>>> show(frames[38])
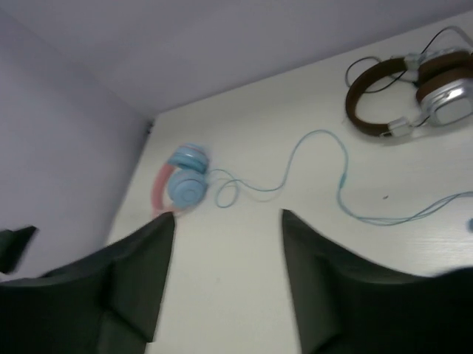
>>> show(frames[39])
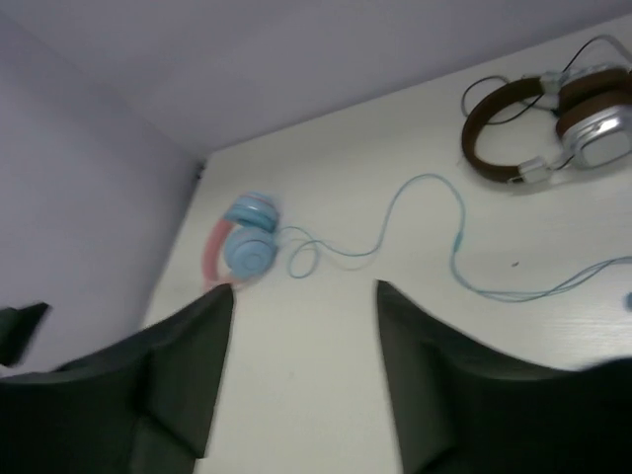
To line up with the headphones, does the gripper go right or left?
right
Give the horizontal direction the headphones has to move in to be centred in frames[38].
left
